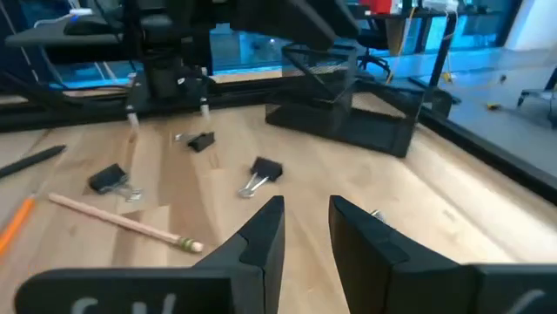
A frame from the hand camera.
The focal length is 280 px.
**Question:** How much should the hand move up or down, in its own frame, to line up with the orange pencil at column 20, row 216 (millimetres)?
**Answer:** Down by 84 millimetres

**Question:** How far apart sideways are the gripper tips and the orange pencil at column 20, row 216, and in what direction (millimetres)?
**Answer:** Left by 251 millimetres

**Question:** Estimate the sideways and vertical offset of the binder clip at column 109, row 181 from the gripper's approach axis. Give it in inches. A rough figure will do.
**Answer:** Left by 8 inches; down by 3 inches

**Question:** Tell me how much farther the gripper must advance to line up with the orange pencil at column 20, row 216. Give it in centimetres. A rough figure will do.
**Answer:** ~12 centimetres

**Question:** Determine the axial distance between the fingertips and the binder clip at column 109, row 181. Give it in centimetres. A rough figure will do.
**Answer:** ~17 centimetres

